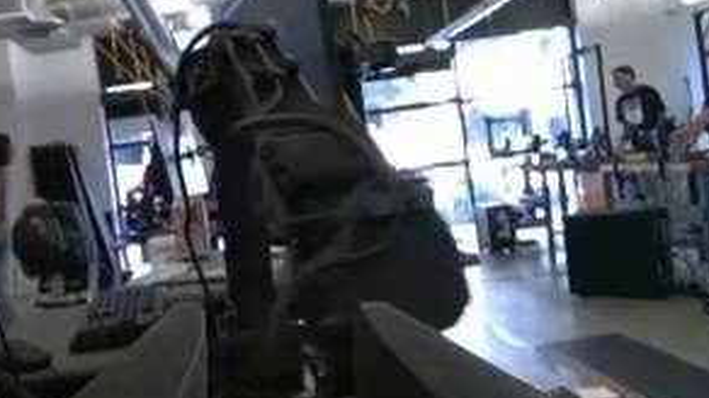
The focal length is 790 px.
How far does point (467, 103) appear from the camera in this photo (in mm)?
5740

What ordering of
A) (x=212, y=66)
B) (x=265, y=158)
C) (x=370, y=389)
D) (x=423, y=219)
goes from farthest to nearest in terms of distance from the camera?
(x=212, y=66) > (x=265, y=158) > (x=423, y=219) > (x=370, y=389)

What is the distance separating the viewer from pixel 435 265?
0.383m

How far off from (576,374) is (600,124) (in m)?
2.461

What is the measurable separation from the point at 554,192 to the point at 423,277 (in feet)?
18.169

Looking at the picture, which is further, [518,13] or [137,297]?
[518,13]

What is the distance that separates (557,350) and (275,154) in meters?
3.822

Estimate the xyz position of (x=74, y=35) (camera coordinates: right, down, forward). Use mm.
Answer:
(-1948, -1146, 5245)

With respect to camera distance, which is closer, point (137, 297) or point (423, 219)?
point (423, 219)

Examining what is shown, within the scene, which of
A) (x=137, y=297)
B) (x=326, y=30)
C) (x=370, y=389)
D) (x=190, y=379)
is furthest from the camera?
(x=137, y=297)

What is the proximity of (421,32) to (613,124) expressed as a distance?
1421 mm

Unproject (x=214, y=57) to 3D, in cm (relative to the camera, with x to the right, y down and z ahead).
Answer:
(-11.4, -11.5, 63.0)

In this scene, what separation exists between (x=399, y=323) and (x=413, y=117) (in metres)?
5.663

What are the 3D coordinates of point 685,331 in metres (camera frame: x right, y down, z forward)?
(1.610, 0.655, 4.226)

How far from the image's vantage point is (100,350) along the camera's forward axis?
3.717 ft

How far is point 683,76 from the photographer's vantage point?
18.984 ft

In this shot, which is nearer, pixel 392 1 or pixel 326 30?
pixel 326 30

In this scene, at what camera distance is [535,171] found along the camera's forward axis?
18.899ft

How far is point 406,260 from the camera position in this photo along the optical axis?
38.1 cm

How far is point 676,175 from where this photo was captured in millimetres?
5134

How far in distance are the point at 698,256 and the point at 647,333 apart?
955 millimetres

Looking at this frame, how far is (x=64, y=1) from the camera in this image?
499.5 centimetres

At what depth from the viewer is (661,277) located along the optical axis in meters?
5.033
